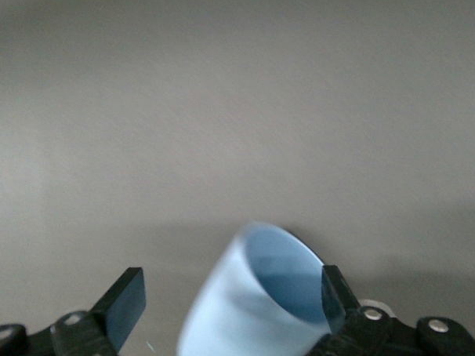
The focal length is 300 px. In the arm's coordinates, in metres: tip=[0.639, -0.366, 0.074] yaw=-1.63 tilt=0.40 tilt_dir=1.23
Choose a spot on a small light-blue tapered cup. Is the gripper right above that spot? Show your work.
Small light-blue tapered cup: pixel (259, 301)
Going straight down, the gripper lands at: (247, 275)
Offset right in the picture ~ 0.009 m
Offset up in the picture ~ -0.013 m
Picture right, in the arm's axes = (cos(yaw), sin(yaw)) = (cos(-1.63), sin(-1.63)) = (-0.059, -0.998)
Picture up, in the arm's axes = (-sin(yaw), cos(yaw)) = (0.998, -0.059)
Move = offset right * picture right + offset up * picture up = 0.009 * (-0.059, -0.998) + (-0.013) * (0.998, -0.059) = (-0.014, -0.008) m
Goal = tip + move = (0.639, -0.366) + (-0.014, -0.008) = (0.625, -0.374) m
Length of the move = sqrt((-0.014)**2 + (-0.008)**2) = 0.016 m
Lined up (within 0.02 m)? 0.016 < 0.02, so yes
